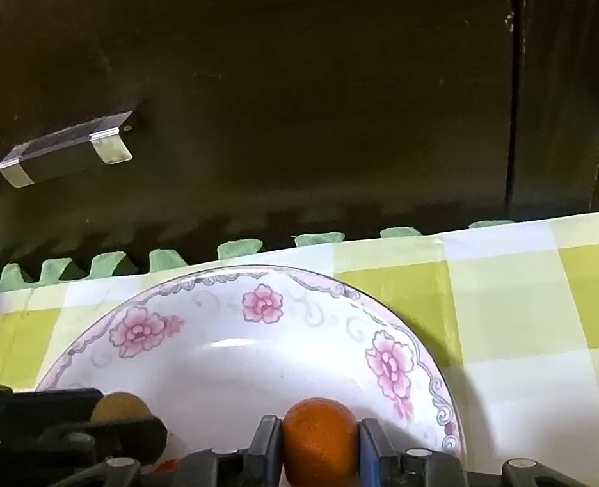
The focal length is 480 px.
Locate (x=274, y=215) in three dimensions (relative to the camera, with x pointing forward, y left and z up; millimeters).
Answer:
(262, 14, 15)

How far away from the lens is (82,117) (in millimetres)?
233

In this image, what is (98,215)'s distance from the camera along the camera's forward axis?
0.279 metres

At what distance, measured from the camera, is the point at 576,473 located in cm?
13.8

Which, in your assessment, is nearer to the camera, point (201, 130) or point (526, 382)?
point (526, 382)

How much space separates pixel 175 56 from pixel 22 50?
0.089 meters

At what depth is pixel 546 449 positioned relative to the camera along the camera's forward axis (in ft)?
0.488

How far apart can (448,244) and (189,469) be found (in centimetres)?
18.0

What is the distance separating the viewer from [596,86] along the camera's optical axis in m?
0.178

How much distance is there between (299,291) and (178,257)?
10.9cm

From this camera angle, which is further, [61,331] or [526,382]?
[61,331]

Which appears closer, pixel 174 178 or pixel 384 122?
pixel 384 122

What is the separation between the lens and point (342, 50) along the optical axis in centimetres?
19.6

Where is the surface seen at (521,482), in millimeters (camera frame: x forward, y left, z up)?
(73, -42, -43)

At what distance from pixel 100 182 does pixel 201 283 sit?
0.340ft

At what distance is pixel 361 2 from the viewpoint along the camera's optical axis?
0.589 ft

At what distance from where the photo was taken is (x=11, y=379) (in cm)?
23.8

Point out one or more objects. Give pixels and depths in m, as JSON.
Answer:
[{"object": "plate", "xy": [394, 322], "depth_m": 0.170}, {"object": "dark cabinet", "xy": [279, 66], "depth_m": 0.205}]
